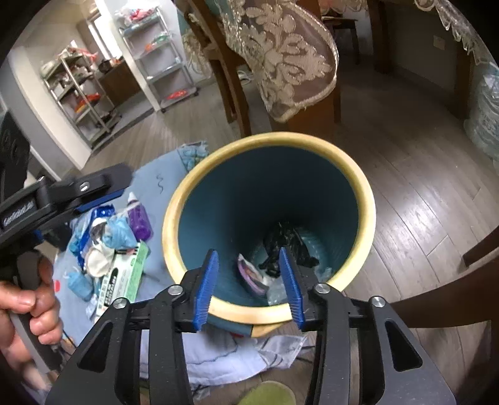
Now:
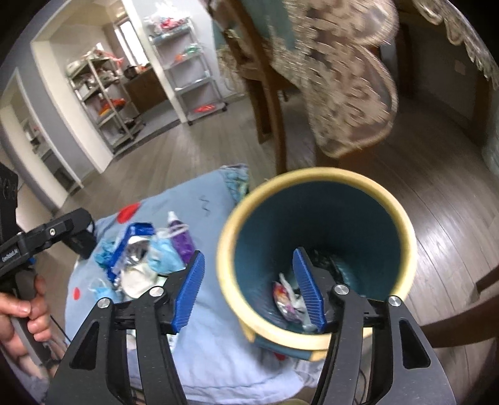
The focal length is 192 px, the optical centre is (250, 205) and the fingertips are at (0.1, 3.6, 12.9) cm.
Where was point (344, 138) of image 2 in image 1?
[288, 99]
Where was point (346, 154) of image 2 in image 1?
[293, 116]
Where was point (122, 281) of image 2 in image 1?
[87, 263]
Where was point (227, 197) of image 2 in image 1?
[182, 173]
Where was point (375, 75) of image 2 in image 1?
[308, 29]
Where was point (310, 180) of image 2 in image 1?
[258, 146]
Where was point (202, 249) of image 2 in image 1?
[155, 224]
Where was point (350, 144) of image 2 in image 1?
[294, 105]
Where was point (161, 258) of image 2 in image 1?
[113, 234]
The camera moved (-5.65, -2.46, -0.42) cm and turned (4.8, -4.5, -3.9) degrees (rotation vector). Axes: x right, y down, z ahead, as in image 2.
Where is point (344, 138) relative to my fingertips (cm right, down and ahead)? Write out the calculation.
Same point in image 1: (288, 99)
Lens distortion: too large to triangulate
Estimated depth ≈ 24.4 cm
Right of the camera ≈ 13.8 cm
Down from the camera ≈ -9.9 cm
From the fingertips = (right, down, depth) - fingertips = (13.8, -9.9, 24.4) - (0.1, 3.6, 12.9) = (13.7, -13.5, 11.5) cm
Would closing now pinch that exact spot? no
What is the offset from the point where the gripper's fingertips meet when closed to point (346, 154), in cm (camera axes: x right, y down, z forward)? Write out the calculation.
Same point in image 1: (293, 116)
Lens distortion: too large to triangulate
Estimated depth ≈ 27.1 cm
Right of the camera ≈ 15.3 cm
Down from the camera ≈ -8.2 cm
From the fingertips = (right, down, depth) - fingertips = (15.3, -8.2, 27.1) - (0.1, 3.6, 12.9) = (15.2, -11.8, 14.2) cm
Would closing now pinch that exact spot? no
